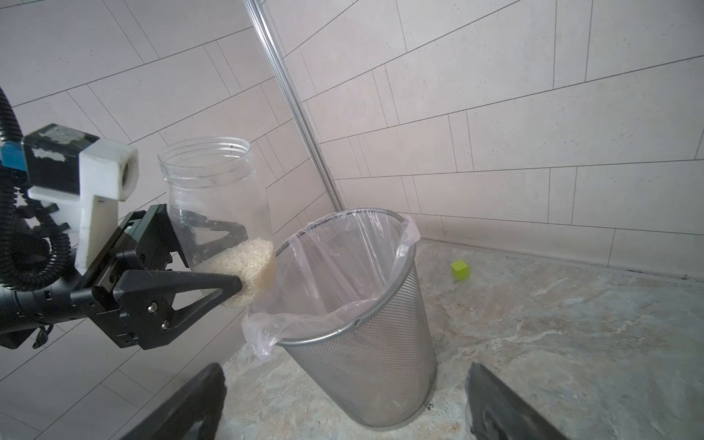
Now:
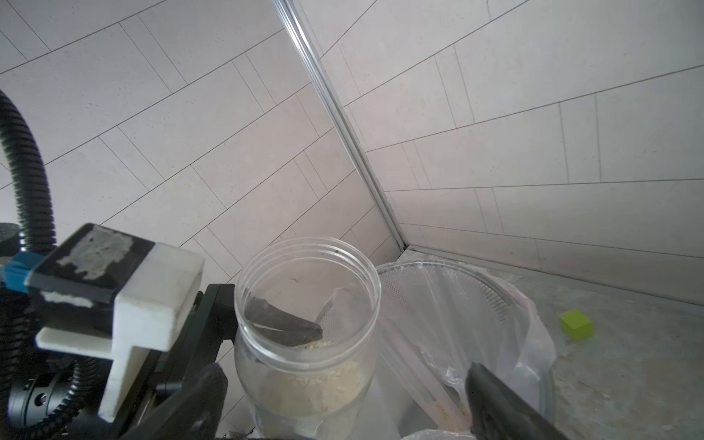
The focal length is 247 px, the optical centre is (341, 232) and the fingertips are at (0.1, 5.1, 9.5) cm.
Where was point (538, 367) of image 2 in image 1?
[408, 245]
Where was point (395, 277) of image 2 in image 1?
[337, 223]
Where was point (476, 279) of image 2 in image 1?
[386, 214]
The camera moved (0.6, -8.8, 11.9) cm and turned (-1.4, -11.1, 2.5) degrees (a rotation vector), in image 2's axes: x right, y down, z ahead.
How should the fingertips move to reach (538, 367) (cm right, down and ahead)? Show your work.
Same point in image 1: (408, 245)
Lens distortion: small
Without the rotation = (408, 245) rotated by (1.4, 11.1, -2.5) degrees = (463, 235)
Disparity in y = 235 − 367 = -132 px
Pixels from centre = 235 − 232 = 3 px
Depth = (focal length × move down − pixels from centre × move ahead) ÷ disparity = (247 × (-8.8) − 3 × 11.9) ÷ (-132) = (-2173.6 − 35.7) ÷ (-132) = -2209.3 ÷ (-132) = 16.7 cm
Right of the camera ≈ 13.4 cm
Down from the camera ≈ 8.5 cm
From the fingertips = (right, down, depth) − fingertips = (13.4, 8.5, 16.7) − (0.1, 5.1, 9.5) = (13.3, 3.4, 7.2) cm
Is that point where the fingertips would close? no
